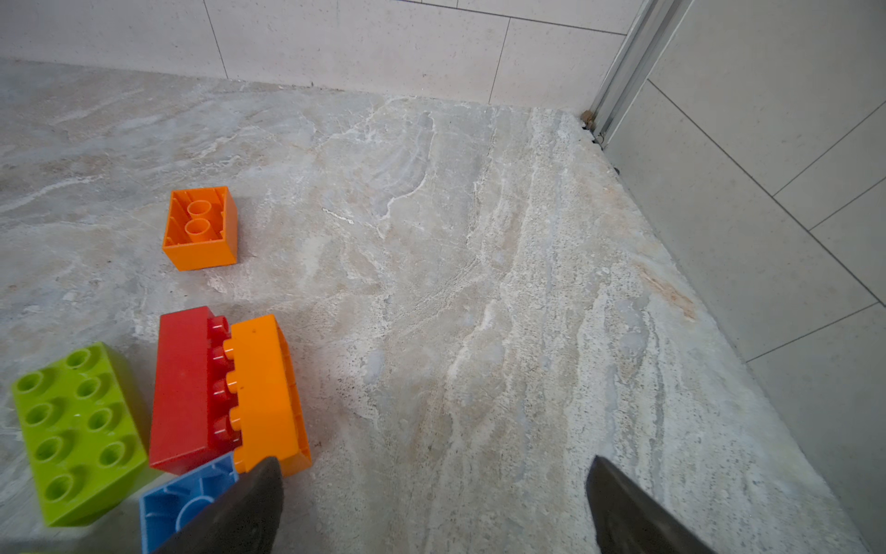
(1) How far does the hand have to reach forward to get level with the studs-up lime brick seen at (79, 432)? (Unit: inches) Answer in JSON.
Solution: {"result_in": 0.9}
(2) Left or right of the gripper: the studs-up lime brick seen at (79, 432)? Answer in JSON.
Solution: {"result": "left"}
